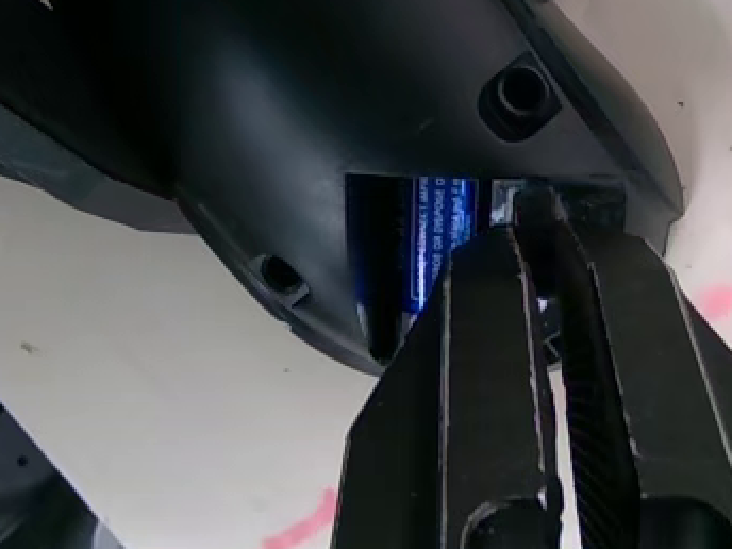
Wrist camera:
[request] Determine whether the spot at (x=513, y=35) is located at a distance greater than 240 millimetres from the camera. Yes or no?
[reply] No.
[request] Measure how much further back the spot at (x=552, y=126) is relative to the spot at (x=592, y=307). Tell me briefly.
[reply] Around 27 millimetres, I think.
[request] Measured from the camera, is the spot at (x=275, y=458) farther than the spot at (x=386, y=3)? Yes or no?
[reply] Yes.
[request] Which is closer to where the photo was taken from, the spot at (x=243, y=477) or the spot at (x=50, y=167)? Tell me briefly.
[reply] The spot at (x=50, y=167), by the look of it.
